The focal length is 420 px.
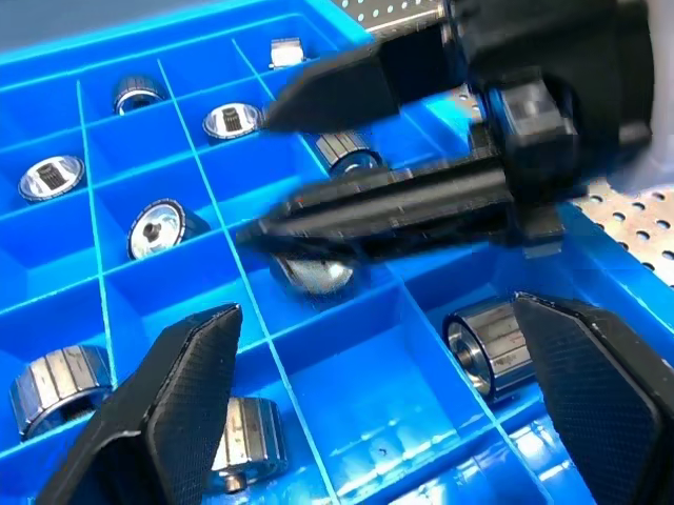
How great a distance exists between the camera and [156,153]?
0.243m

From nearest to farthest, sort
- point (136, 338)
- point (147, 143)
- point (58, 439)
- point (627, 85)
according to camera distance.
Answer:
point (627, 85) → point (58, 439) → point (136, 338) → point (147, 143)

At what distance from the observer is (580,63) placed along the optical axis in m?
0.090

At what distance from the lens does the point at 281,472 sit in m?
0.143

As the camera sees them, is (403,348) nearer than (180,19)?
Yes

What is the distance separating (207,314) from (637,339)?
83mm

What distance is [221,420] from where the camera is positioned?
88mm

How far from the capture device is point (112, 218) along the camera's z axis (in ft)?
0.657

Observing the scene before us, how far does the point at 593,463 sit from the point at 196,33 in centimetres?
29.0

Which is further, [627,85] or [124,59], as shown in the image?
[124,59]

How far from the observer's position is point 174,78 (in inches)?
10.36

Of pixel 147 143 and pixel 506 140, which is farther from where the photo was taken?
pixel 147 143

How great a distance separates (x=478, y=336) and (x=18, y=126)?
0.280 meters

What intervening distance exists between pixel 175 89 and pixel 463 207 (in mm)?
234

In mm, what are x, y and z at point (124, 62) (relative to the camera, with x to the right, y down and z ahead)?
(-128, -117, 247)

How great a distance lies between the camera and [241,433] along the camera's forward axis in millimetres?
127

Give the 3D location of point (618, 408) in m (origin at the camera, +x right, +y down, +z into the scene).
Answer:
(0.046, 0.025, 0.066)

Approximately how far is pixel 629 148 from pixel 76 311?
7.67 inches

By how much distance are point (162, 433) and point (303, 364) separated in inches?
4.06

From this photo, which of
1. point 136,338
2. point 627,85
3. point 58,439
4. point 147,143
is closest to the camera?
point 627,85

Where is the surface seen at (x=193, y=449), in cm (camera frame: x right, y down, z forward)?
(-2.5, 3.4, 7.3)

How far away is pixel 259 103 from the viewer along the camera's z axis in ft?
0.820

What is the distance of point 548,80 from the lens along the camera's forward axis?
0.094m
